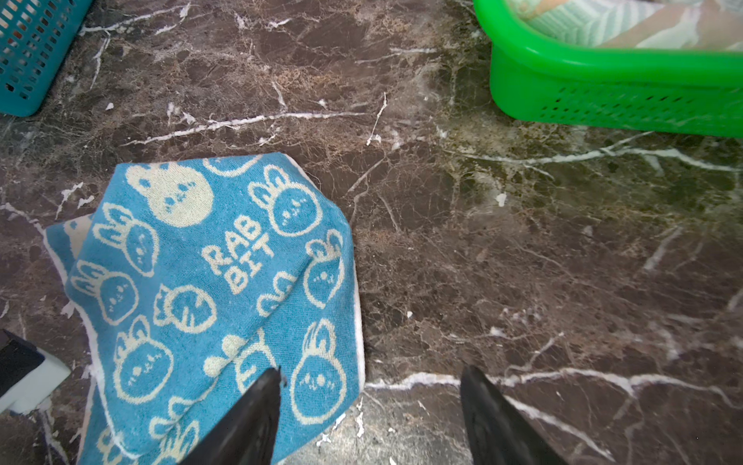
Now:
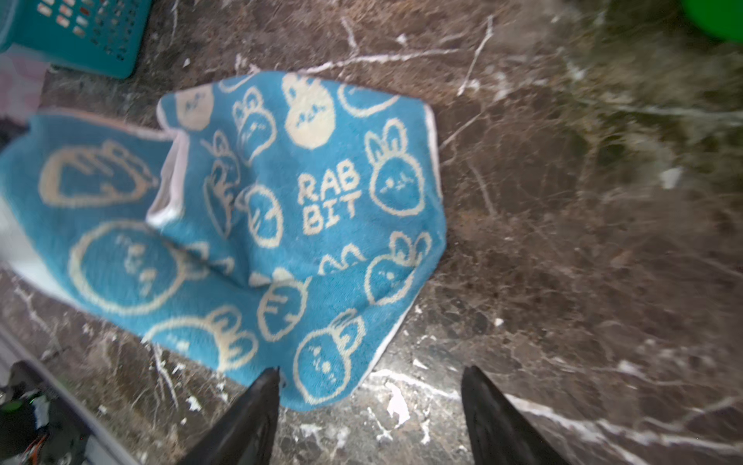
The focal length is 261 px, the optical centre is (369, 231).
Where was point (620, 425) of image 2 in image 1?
[497, 376]
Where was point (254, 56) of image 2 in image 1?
[188, 106]
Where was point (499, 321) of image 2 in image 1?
[410, 313]
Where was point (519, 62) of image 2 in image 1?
[406, 125]
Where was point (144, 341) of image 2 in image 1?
[28, 412]
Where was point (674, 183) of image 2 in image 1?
[503, 203]
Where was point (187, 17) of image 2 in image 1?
[113, 66]
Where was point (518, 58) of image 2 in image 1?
[405, 122]
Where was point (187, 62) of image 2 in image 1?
[111, 105]
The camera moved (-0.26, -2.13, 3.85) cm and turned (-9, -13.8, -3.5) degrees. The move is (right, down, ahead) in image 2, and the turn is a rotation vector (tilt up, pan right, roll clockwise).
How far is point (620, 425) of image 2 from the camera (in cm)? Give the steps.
Match in image 1: (497, 376)
Lens distortion: small, but non-square pixels can throw off triangulation
Depth ≈ 14.3 cm
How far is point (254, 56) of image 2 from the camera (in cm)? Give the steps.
Match in image 1: (188, 106)
Lens distortion: small, but non-square pixels can throw off triangulation
Depth ≈ 26.6 cm
